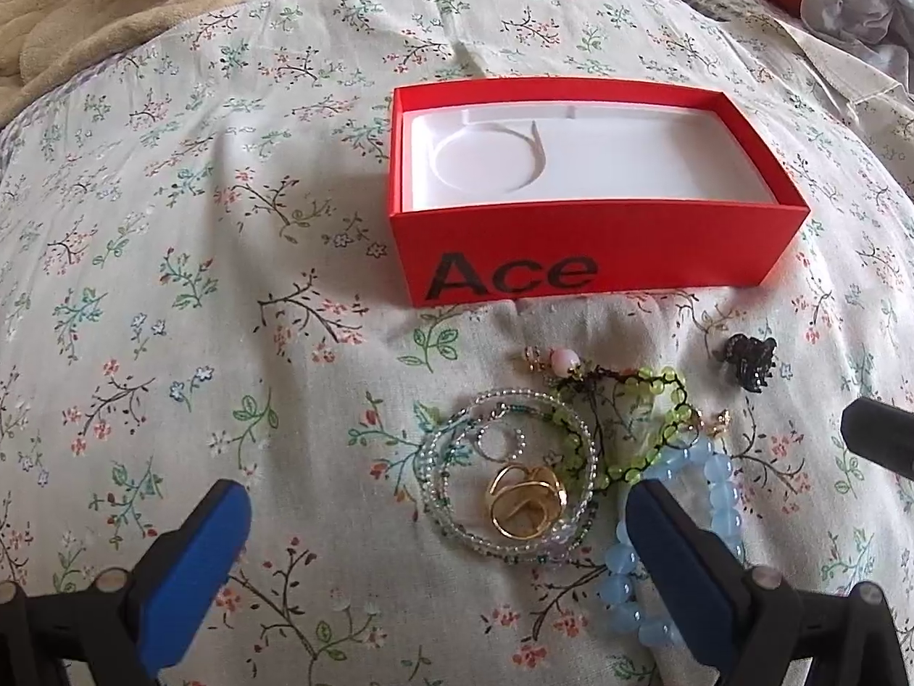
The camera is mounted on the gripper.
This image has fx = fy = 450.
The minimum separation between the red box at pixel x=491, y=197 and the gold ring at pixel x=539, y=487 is 69 mm.
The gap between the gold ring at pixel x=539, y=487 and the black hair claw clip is 91 mm.
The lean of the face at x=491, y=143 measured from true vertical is 82 deg.
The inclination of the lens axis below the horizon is 61 deg.
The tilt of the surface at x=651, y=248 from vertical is 0 deg.
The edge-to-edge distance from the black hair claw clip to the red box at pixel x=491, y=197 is 28 mm.
